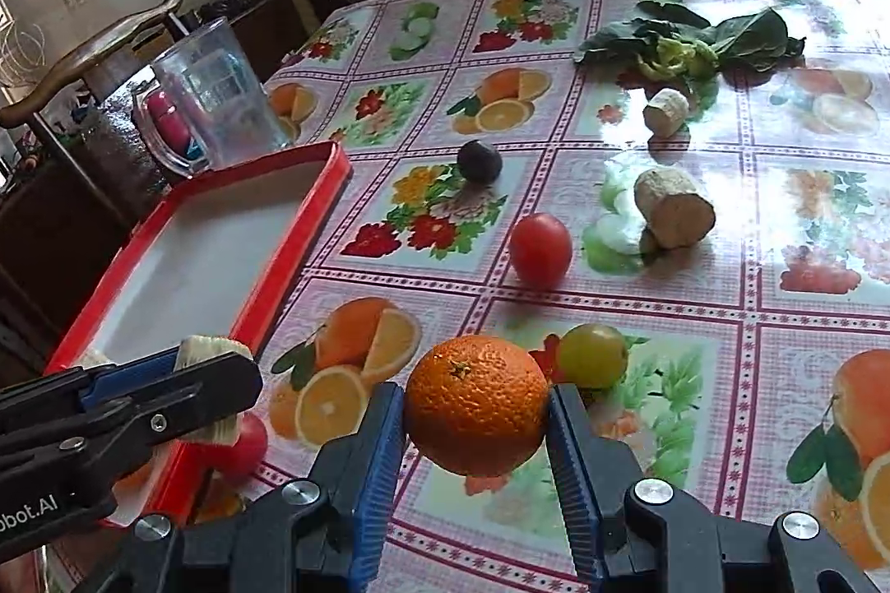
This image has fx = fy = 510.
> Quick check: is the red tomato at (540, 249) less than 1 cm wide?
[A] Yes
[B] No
B
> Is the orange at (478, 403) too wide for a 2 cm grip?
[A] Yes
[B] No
A
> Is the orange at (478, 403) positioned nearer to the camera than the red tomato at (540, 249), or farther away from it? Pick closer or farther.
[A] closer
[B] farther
A
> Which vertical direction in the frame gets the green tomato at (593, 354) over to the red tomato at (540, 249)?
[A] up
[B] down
A
